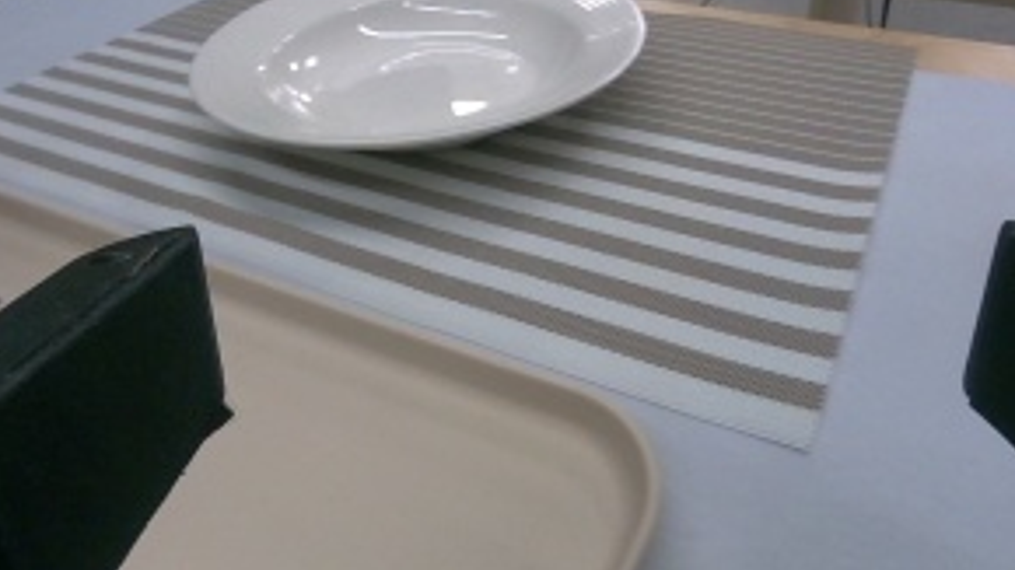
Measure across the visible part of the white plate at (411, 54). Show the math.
True span: about 20.7 cm
Edge pixels: (193, 73), (643, 35)
Apparent span = sqrt((643 - 193)^2 + (73 - 35)^2) = 452 px
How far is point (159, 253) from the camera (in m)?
0.071
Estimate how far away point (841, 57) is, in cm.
40.7
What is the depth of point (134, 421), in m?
0.066
